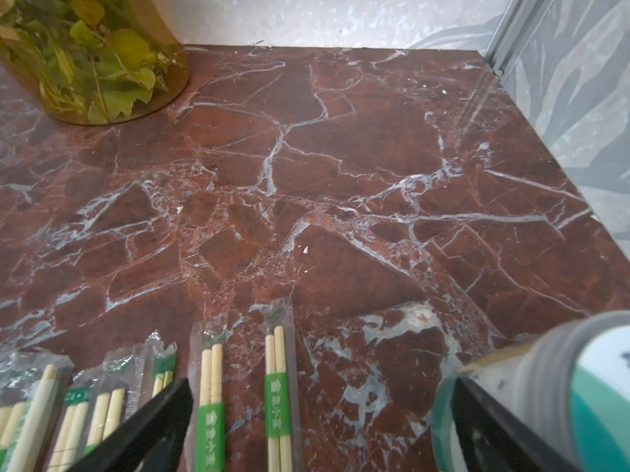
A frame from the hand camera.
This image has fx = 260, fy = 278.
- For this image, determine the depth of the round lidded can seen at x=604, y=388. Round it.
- Approximately 7 cm.
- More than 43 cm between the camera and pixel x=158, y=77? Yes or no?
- No.
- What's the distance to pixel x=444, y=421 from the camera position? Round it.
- Roughly 12 cm from the viewpoint.
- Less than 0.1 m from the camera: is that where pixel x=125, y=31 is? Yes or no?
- No.
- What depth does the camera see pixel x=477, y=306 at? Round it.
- Depth: 17 cm.
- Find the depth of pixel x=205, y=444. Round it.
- 13 cm or so.
